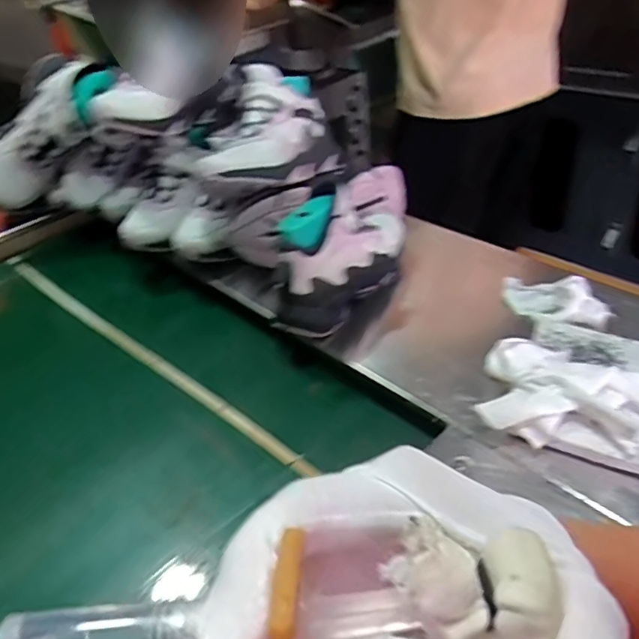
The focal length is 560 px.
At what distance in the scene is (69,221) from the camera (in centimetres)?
92.2

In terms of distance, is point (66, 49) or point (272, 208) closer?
point (272, 208)

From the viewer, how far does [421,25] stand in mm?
1128

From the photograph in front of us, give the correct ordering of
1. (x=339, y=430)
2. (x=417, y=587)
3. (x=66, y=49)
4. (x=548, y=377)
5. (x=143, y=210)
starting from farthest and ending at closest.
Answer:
1. (x=66, y=49)
2. (x=143, y=210)
3. (x=339, y=430)
4. (x=548, y=377)
5. (x=417, y=587)

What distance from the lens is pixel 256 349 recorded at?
685 millimetres

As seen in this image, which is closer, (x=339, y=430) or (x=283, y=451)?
(x=283, y=451)

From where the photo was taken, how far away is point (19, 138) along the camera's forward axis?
0.83m

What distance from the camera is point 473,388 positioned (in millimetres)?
551

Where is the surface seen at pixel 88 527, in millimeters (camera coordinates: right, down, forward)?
(-205, 184, 494)

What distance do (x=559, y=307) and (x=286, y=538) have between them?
1.797ft

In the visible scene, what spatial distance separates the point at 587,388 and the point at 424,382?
5.85 inches

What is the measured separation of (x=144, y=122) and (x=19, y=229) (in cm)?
35.1

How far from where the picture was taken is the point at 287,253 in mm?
570

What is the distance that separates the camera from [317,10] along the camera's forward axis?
1.27m

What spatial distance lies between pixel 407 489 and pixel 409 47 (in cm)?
106.0

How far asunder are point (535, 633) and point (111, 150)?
34.69 inches

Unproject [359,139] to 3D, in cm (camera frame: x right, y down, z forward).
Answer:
(13.2, -59.2, 183.9)

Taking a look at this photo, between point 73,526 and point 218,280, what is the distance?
0.35m

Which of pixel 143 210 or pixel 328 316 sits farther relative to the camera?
pixel 143 210

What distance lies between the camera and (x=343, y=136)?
1844mm

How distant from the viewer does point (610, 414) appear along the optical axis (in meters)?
0.45

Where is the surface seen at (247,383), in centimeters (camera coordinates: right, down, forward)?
(-8.7, 7.8, 68.0)

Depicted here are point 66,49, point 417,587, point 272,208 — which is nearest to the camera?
point 417,587
